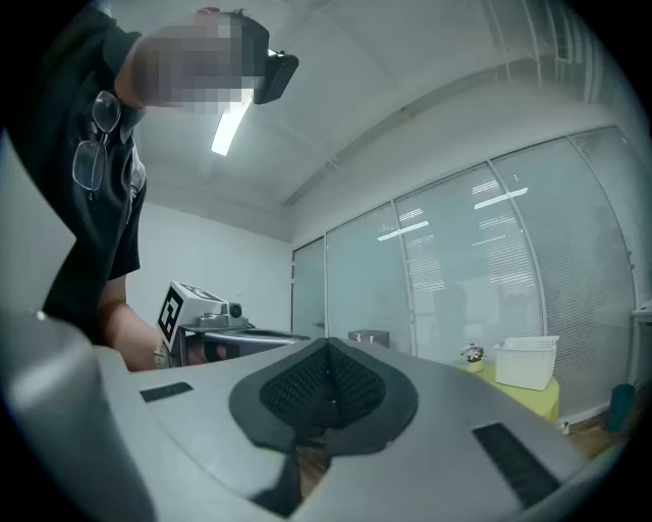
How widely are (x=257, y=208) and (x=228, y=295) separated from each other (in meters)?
1.570

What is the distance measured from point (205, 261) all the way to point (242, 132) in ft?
6.103

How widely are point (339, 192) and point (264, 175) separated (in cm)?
132.7

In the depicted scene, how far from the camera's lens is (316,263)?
229.5cm

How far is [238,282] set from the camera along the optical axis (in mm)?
2126

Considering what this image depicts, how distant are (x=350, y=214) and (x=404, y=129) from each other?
1368 millimetres

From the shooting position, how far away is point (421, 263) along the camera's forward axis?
1.259 meters

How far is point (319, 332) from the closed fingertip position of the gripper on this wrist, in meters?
2.090

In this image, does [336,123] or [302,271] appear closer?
[336,123]

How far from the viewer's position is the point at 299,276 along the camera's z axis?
8.417 ft

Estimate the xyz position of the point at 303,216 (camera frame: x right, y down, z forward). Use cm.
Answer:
(-44.1, -79.6, 278.3)

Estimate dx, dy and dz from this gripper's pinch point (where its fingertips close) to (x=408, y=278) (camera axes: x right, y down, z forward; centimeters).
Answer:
(74.9, 12.4, 120.2)

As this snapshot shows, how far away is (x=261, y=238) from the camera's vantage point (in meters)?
2.514

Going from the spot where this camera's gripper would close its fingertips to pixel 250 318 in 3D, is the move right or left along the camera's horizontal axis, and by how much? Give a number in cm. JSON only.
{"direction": "left", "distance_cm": 114.8}

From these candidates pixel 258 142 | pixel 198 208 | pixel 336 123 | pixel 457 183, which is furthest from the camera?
pixel 198 208

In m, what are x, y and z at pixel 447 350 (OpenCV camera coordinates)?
(0.976, 0.733, 0.948)

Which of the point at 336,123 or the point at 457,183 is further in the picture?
the point at 336,123

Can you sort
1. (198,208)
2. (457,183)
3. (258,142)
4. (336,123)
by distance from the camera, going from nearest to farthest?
(457,183) < (336,123) < (258,142) < (198,208)

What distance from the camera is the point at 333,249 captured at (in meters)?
2.071

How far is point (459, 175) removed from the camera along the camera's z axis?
106.9 centimetres

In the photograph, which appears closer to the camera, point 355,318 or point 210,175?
point 355,318

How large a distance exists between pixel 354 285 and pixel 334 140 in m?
1.918

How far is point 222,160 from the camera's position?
1.876 meters

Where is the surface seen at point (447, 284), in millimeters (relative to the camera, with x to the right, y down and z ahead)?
(993, 209, 1068)

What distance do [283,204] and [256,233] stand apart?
90.5 centimetres

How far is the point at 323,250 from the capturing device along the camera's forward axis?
87.99 inches

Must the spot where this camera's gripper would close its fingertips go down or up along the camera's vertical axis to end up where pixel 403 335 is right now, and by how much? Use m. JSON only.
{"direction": "down", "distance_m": 0.634}
